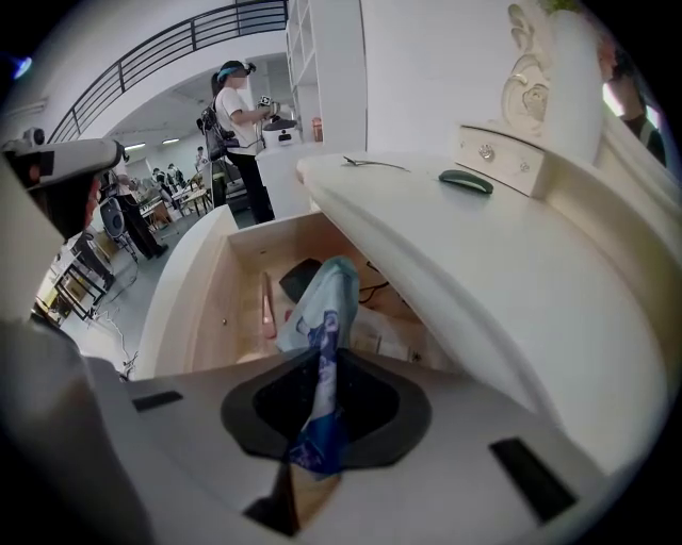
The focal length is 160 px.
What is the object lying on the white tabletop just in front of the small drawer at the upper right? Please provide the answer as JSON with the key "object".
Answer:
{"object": "dark green cucumber-shaped item"}
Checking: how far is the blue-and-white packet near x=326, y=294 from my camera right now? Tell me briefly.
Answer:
It's about 4.9 inches away.
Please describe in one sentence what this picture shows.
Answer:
A gripper holds a blue and white packet over an open drawer of a white dressing table, while people stand and work in a large room in the background.
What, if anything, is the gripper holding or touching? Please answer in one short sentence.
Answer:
The gripper is holding a blue and white plastic packet.
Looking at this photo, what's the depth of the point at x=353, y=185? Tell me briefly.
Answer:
Its depth is about 5.1 inches.
